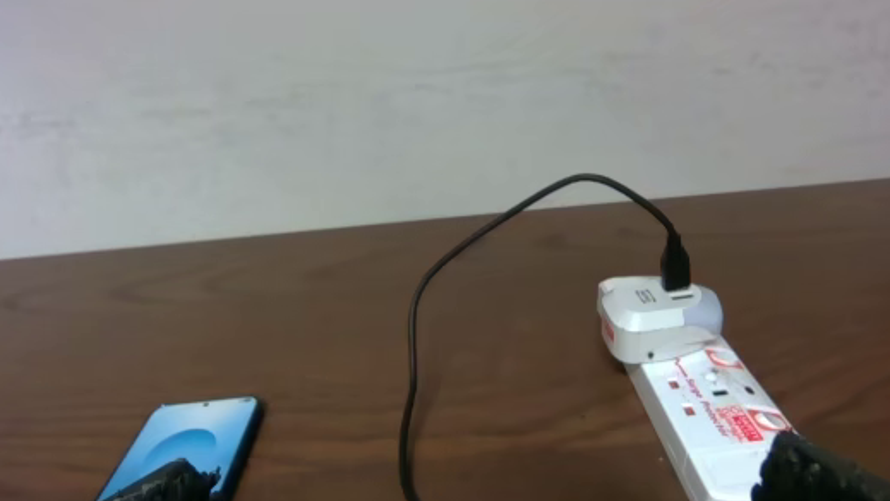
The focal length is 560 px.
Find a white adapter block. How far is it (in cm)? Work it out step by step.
Position in the image: (719, 421)
Edge pixels: (671, 458), (776, 408)
Size in the image = √((776 − 671)² + (458 − 408)²) = 116 px
Physical size ≈ 6.5 cm
Distance = focal length × physical size / size in the image = 560 × 6.5 / 116 = 31.4 cm
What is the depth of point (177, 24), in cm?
50.0
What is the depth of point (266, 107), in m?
0.538
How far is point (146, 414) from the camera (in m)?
0.378
